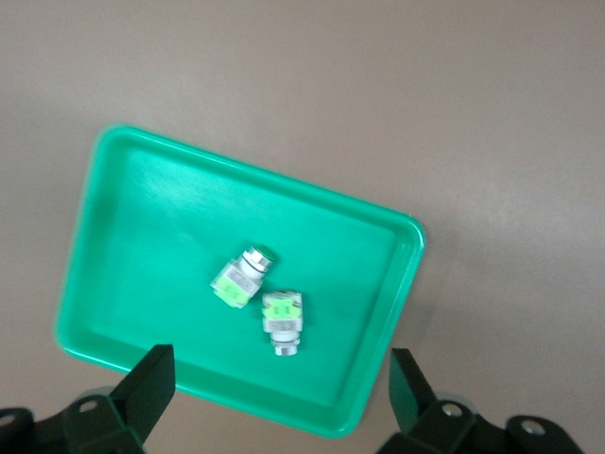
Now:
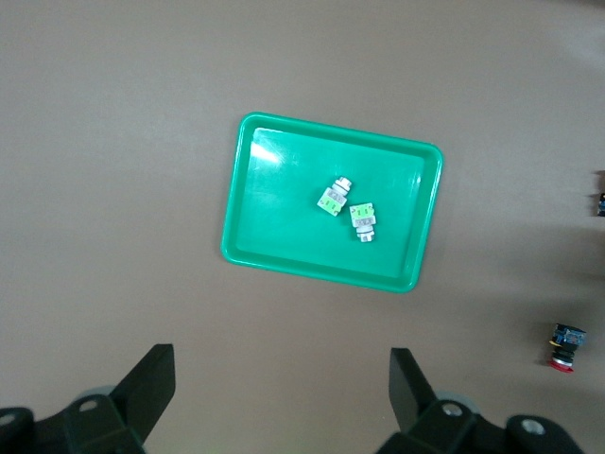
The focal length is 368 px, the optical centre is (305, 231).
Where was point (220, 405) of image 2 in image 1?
out of view
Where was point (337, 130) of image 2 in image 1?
[256, 171]
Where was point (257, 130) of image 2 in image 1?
[131, 153]
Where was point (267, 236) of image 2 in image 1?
[135, 319]
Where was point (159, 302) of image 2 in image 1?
out of view
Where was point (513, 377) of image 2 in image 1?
out of view
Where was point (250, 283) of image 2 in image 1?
[105, 384]
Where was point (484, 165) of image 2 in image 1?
[490, 256]
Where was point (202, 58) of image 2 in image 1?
[52, 22]
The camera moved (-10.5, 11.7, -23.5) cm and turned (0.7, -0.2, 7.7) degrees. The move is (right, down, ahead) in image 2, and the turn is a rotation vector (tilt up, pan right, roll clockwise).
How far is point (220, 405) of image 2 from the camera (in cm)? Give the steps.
Same point in image 1: out of view, so can't triangulate
Depth by eye ≈ 67.8 cm
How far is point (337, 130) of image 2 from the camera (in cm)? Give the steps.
Same point in image 1: (256, 171)
Lens distortion: small
Without the rotation = (256, 171) rotated by (-0.7, 0.2, -7.7) degrees = (250, 183)
Disparity in x = 250 − 337 = -87 px
Pixels from centre = 250 − 305 = -55 px
Depth = (focal length × move right − pixels from centre × move ahead) ÷ disparity = (368 × (-10.5) − (-55) × (-23.5)) ÷ (-87) = (-3864 − 1292.5) ÷ (-87) = -5156.5 ÷ (-87) = 59.3 cm
